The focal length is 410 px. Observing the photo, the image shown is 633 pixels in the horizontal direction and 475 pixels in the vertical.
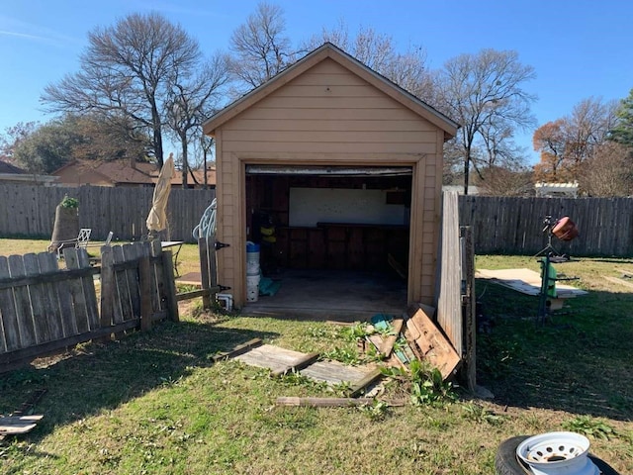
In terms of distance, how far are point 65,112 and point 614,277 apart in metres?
25.7

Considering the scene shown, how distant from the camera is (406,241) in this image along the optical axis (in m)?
9.08

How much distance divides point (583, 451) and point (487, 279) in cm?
676

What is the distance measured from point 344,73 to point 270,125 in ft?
4.07

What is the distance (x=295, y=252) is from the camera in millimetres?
9766

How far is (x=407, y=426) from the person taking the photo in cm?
302

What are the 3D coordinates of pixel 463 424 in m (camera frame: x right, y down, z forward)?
(1.09, 1.39, 3.06)

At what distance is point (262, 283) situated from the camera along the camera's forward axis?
23.3 ft

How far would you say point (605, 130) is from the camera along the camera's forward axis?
31.8 m

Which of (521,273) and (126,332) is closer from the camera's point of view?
(126,332)

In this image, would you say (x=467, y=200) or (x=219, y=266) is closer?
(x=219, y=266)

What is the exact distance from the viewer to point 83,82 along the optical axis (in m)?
22.5

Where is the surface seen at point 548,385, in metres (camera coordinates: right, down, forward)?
(2.13, 1.36, 3.78)

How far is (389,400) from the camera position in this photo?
11.2 ft

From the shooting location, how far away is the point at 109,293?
14.9 ft

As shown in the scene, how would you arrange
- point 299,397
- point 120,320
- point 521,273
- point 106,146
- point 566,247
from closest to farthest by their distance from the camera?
point 299,397 < point 120,320 < point 521,273 < point 566,247 < point 106,146

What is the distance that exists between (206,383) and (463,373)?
2.30 meters

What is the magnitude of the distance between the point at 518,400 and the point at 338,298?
11.7 ft

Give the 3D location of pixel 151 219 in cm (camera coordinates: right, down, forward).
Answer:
(-336, -37, 841)

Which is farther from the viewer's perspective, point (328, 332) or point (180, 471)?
point (328, 332)

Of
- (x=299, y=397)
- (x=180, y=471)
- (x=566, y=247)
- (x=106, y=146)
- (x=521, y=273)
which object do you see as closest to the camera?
(x=180, y=471)

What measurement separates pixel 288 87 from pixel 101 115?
2153 cm

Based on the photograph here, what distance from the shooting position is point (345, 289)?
24.5 ft
